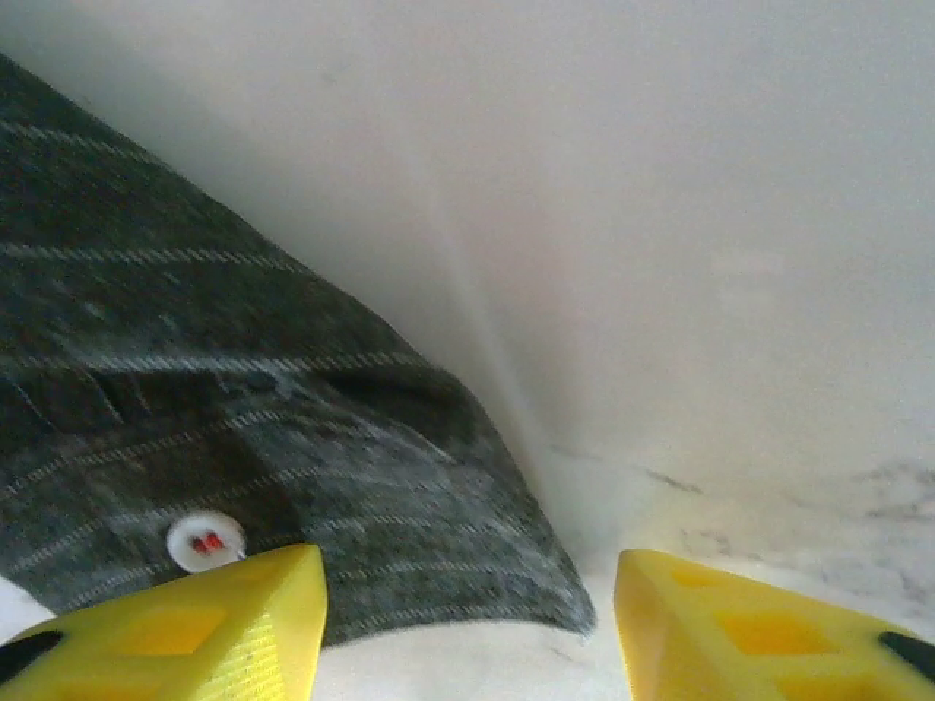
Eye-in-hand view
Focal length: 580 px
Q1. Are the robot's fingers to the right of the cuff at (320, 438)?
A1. Yes.

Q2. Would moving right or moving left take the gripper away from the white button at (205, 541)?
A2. Right.

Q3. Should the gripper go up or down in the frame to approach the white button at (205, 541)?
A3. Up.

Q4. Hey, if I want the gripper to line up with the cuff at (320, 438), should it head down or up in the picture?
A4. Up.

